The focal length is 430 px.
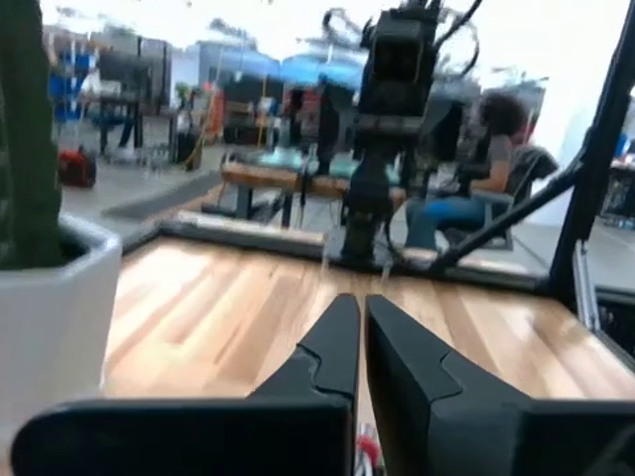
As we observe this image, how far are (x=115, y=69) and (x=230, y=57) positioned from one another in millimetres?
1307

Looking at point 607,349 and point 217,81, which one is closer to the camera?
point 607,349

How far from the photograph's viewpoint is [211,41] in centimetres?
478.7

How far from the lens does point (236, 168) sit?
70.43 inches

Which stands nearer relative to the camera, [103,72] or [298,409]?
[298,409]

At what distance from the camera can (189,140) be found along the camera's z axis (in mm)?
5068

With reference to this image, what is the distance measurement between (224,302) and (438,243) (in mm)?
416

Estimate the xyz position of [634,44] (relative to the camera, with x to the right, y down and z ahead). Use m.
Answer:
(0.466, -0.285, 0.609)

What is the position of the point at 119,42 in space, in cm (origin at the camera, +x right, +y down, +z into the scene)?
(-218.8, -216.3, 480.9)

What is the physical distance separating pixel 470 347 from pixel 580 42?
4.506 meters

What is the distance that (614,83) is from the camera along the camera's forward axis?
0.628 meters

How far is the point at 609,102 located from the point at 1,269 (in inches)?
30.56

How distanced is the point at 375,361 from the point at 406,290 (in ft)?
2.047

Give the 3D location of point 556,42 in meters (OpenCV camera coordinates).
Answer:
(2.263, -1.848, 3.956)

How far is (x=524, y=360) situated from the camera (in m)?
0.519

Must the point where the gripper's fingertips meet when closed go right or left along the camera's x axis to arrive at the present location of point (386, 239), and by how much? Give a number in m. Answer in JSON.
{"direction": "right", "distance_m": 0.110}

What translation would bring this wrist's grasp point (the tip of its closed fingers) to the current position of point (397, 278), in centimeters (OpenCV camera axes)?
(12.6, 5.0, 63.4)

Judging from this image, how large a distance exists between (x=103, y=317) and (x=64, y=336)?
1.71 inches

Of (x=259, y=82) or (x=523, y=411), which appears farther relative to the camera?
(x=259, y=82)

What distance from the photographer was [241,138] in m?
5.031

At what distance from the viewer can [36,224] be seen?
0.309 metres

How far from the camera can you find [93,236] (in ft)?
1.172

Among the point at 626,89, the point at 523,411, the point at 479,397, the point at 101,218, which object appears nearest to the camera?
the point at 523,411

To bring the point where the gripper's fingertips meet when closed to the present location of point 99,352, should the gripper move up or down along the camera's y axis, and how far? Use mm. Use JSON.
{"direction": "down", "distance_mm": 71}

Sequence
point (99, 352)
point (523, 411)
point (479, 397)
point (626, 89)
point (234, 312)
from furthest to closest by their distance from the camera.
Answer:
point (626, 89) → point (234, 312) → point (99, 352) → point (479, 397) → point (523, 411)

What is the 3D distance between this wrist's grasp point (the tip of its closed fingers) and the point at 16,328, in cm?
26.6

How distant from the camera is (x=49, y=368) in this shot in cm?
29.4
